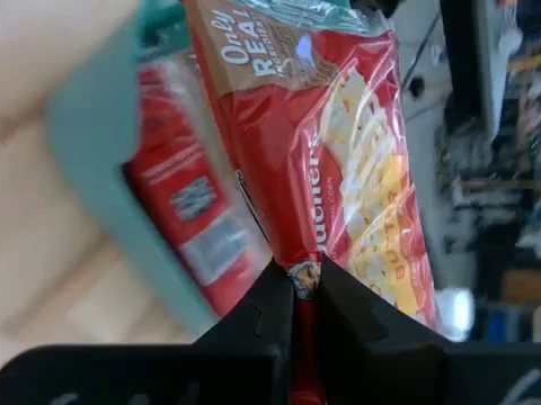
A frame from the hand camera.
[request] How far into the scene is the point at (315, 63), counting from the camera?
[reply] about 111mm
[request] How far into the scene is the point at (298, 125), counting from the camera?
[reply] about 92mm
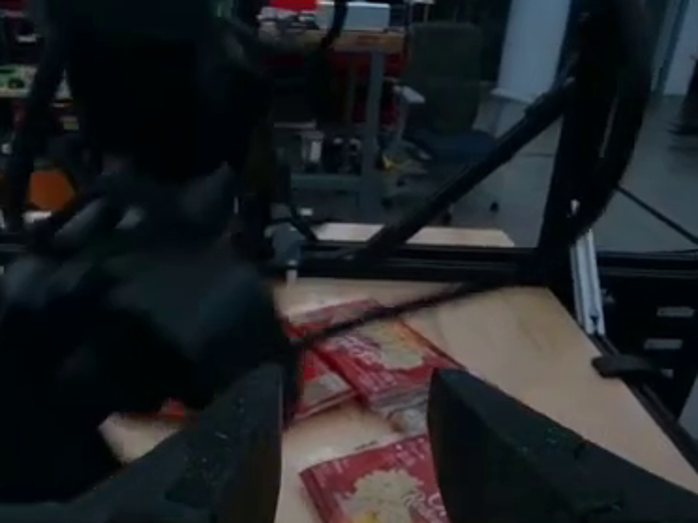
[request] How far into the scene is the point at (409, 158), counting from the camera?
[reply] about 3603mm
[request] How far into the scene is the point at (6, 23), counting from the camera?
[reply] about 3234mm
